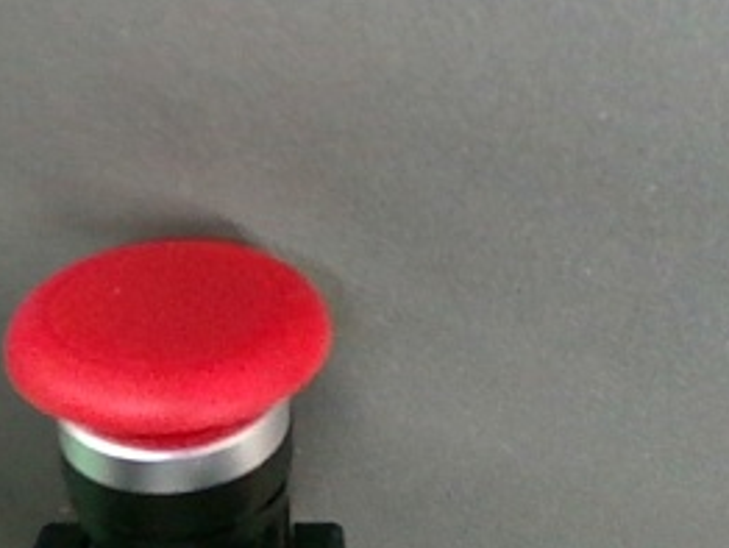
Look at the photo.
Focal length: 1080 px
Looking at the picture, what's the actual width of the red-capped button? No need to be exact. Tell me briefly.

Approximately 0.04 m.

